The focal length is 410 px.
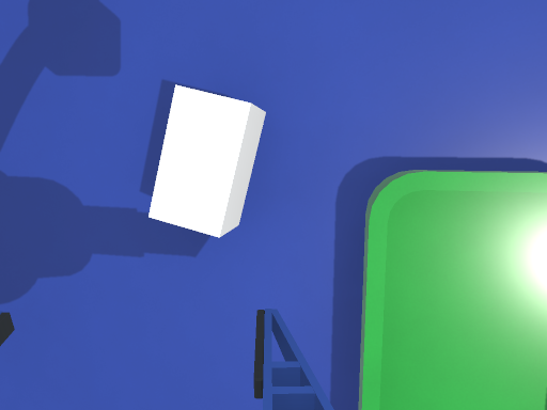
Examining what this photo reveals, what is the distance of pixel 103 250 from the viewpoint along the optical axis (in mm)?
191

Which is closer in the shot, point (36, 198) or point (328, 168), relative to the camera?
point (328, 168)

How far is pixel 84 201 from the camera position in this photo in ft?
0.62

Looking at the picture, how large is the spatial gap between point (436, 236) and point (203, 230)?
0.301 feet

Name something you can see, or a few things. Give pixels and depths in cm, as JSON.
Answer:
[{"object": "block", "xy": [206, 161], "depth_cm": 14.8}, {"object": "tray", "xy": [455, 292], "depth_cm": 16.4}]

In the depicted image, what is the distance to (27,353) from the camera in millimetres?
204

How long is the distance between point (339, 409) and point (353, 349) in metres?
0.03

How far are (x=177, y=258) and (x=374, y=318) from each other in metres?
0.09

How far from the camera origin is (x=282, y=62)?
0.17m

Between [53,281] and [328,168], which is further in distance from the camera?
[53,281]

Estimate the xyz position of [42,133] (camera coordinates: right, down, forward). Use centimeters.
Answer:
(-10.8, -3.3, 18.9)

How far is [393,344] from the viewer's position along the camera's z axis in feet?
0.56

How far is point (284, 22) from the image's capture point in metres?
0.17

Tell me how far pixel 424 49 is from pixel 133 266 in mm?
156

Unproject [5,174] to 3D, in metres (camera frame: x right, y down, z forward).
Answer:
(-0.128, -0.015, 0.195)

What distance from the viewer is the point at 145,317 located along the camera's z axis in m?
0.19

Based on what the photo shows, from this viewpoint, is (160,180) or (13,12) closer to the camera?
(160,180)

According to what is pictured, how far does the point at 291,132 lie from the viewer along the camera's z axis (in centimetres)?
17.0
